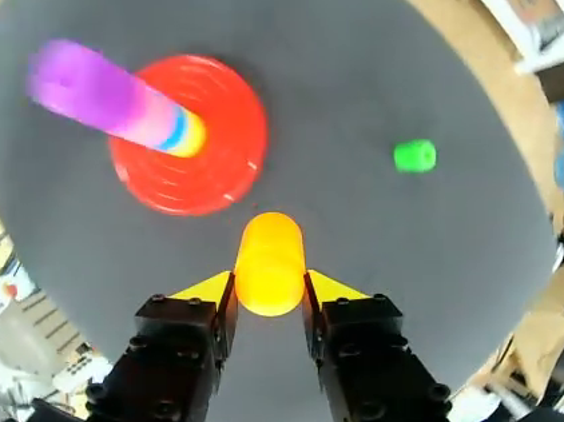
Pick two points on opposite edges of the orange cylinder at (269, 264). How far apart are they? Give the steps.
True size ≈ 2.9 cm
Opposite edges: (235, 264), (305, 264)
Size in the image = 305 - 235 = 70 px
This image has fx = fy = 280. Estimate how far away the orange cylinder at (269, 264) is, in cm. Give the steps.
Depth = focal length * true size / size in the image = 280 * 2.9 / 70 = 11.6 cm
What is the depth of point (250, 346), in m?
0.310
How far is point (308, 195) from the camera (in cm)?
30.7
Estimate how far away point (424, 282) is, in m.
0.318
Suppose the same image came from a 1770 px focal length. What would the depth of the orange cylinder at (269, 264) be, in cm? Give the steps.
Depth = focal length * true size / size in the image = 1770 * 2.9 / 70 = 73.3 cm
